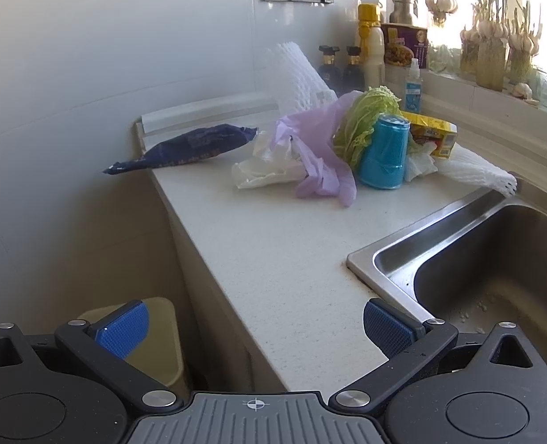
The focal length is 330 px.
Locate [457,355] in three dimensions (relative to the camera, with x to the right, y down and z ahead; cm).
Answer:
(5.2, 3.7, 7.7)

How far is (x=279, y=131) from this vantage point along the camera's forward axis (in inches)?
14.54

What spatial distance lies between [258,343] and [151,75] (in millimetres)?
481

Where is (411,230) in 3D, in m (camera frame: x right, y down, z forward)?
(0.137, 0.008, 0.307)

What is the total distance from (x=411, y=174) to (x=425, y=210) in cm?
6.2

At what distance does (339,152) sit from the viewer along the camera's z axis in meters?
0.393

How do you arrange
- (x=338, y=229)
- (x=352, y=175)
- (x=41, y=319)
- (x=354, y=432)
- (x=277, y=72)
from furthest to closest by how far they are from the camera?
(x=41, y=319)
(x=277, y=72)
(x=352, y=175)
(x=338, y=229)
(x=354, y=432)

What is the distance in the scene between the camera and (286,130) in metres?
0.377

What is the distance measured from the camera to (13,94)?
15.27 inches

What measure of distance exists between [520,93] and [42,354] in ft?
2.240

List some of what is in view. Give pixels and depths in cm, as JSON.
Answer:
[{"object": "turquoise cup", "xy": [386, 151], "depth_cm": 35.8}, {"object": "yellow carton", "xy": [432, 135], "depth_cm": 38.1}, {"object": "dark blue wrapper", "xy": [184, 147], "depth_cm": 45.6}, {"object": "pale green cabbage leaf", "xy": [367, 120], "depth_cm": 36.0}, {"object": "limp lilac plastic bag", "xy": [322, 166], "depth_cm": 36.3}, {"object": "white worktop", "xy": [279, 254], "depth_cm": 29.9}]

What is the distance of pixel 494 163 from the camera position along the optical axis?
0.455 metres

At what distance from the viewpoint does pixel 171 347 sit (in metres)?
0.637

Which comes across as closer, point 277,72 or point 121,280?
point 277,72

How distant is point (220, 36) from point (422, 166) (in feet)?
1.342

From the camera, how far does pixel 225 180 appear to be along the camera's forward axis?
421mm

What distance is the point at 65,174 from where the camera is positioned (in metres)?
0.502

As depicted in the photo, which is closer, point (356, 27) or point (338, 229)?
point (338, 229)
